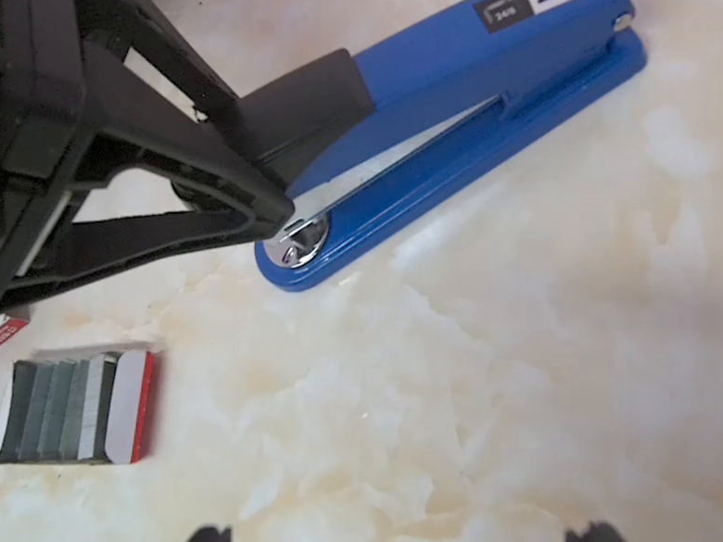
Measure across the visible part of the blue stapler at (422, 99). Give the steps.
True size ~ 5.4 cm
Endpoints: (383, 40), (475, 179)
Size in the image = sqrt((475 - 383)**2 + (179 - 40)**2) = 167 px
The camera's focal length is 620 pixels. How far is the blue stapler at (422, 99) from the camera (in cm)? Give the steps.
Depth = focal length * true size / size in the image = 620 * 5.4 / 167 = 20.0 cm
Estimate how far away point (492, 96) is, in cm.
19.5
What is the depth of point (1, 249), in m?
0.121
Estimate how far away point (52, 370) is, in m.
0.258
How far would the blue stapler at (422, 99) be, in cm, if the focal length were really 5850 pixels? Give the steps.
Depth = focal length * true size / size in the image = 5850 * 5.4 / 167 = 189.2 cm
